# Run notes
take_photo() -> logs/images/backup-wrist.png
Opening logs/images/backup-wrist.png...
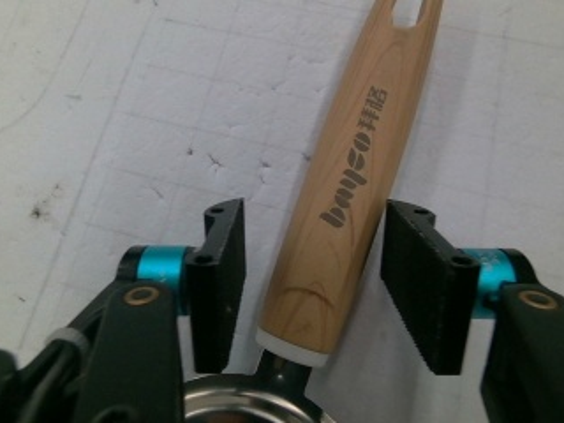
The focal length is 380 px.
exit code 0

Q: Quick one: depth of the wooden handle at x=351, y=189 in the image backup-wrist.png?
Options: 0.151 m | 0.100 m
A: 0.100 m
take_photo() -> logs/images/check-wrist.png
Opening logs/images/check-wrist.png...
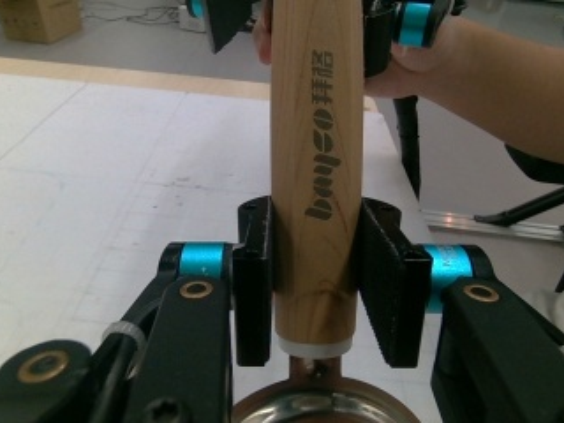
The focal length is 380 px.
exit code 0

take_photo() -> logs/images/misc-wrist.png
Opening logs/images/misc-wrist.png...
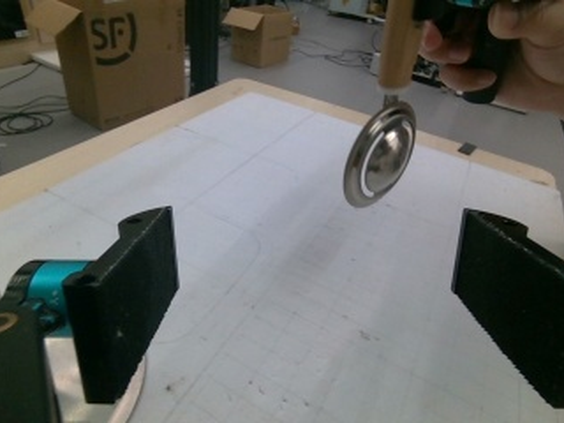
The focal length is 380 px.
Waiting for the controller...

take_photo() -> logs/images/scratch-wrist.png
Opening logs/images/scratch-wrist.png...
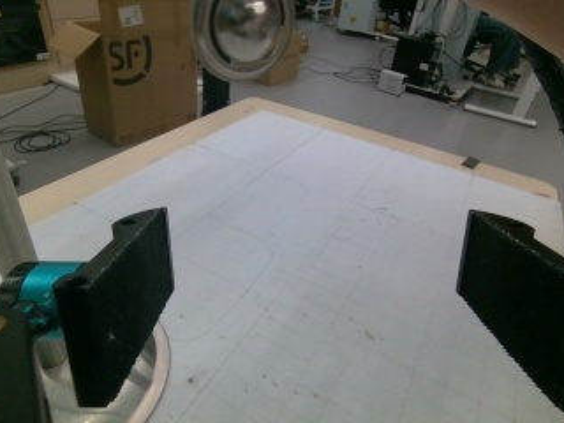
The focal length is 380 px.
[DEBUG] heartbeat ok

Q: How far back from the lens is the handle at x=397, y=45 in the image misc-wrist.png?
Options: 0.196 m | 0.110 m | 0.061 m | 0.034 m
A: 0.196 m
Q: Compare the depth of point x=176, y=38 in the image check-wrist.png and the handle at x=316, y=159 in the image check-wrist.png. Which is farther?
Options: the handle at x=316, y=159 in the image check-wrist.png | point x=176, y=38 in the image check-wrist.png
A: point x=176, y=38 in the image check-wrist.png
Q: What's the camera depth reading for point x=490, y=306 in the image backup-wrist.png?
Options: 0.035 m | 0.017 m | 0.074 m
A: 0.074 m
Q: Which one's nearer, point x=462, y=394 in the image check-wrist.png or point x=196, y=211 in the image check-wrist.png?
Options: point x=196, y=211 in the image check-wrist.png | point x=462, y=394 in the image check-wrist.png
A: point x=462, y=394 in the image check-wrist.png
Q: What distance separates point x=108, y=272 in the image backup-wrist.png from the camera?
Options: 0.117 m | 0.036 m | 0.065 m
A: 0.117 m
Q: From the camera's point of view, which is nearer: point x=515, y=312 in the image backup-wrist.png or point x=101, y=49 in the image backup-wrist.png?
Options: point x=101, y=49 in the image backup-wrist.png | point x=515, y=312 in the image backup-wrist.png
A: point x=515, y=312 in the image backup-wrist.png
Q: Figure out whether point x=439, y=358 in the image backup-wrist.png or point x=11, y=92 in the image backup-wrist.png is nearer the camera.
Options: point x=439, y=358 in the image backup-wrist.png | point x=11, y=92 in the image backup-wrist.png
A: point x=439, y=358 in the image backup-wrist.png
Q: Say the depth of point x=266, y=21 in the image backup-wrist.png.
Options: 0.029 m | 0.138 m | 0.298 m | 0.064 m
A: 0.138 m
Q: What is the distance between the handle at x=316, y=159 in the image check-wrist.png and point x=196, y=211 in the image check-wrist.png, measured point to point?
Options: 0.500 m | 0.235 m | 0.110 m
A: 0.235 m
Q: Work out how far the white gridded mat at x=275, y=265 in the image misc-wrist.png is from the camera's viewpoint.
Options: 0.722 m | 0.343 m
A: 0.343 m
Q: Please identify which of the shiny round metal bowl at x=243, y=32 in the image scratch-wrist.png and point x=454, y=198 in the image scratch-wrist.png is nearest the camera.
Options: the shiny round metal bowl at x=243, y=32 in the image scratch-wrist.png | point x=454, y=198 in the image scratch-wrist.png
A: the shiny round metal bowl at x=243, y=32 in the image scratch-wrist.png
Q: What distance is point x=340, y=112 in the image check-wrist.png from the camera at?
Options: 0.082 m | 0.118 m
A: 0.082 m
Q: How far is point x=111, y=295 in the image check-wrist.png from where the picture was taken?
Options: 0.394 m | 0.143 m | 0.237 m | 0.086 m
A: 0.237 m
